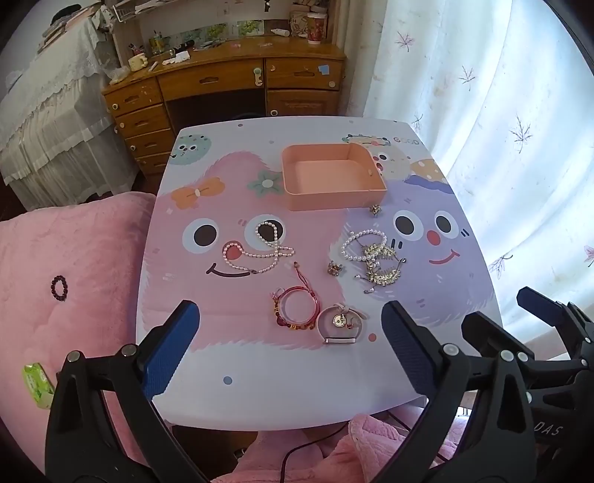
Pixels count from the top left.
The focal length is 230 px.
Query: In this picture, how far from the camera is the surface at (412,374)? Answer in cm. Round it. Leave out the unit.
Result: 7
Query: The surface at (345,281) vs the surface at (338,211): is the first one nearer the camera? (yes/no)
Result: yes
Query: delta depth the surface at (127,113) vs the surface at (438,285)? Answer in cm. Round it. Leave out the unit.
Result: 49
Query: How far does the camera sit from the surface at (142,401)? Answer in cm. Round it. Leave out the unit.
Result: 4
